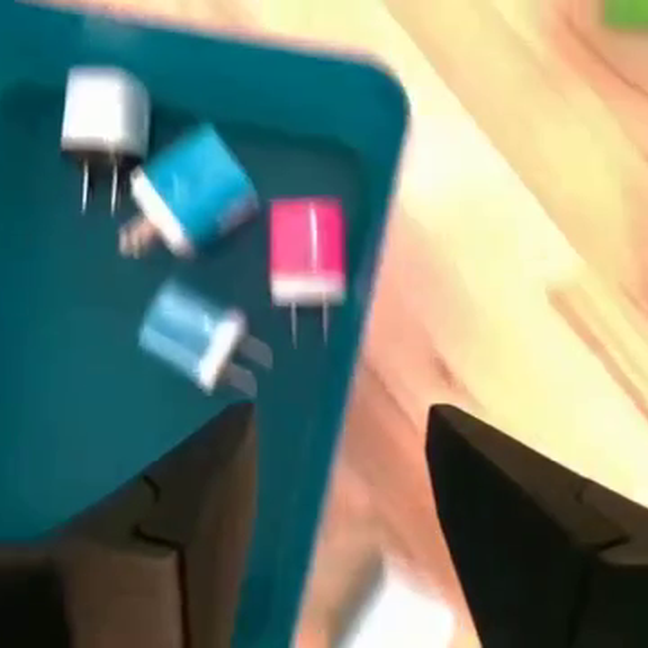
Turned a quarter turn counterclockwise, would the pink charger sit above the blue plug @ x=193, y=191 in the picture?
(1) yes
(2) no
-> (1)
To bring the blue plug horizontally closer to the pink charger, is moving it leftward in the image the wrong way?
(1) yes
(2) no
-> (1)
